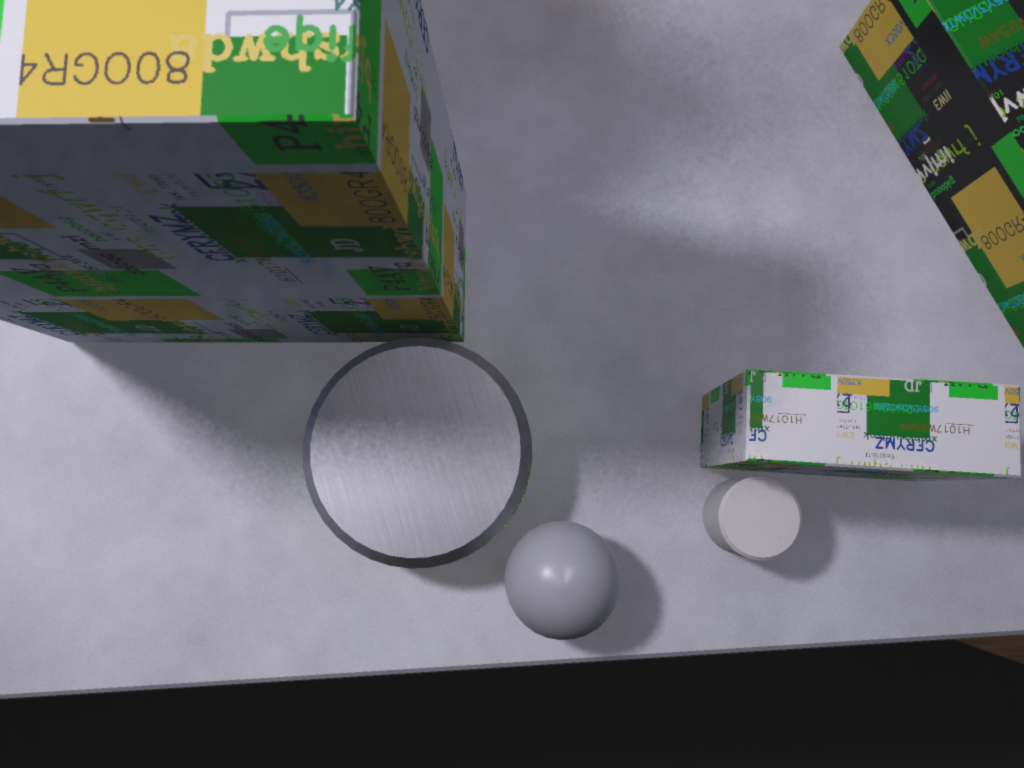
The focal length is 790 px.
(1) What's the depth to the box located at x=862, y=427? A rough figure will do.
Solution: 25 cm.
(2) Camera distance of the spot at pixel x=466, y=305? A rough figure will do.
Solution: 33 cm.
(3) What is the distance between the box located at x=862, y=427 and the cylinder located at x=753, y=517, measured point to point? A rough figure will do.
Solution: 6 cm.
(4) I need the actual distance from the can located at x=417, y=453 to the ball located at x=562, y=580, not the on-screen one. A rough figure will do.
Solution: 7 cm.
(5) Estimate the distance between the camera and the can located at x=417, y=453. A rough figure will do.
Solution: 29 cm.
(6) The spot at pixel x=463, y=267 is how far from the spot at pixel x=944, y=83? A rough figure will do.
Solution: 19 cm.
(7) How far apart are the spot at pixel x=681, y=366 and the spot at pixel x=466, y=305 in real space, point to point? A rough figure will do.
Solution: 9 cm.
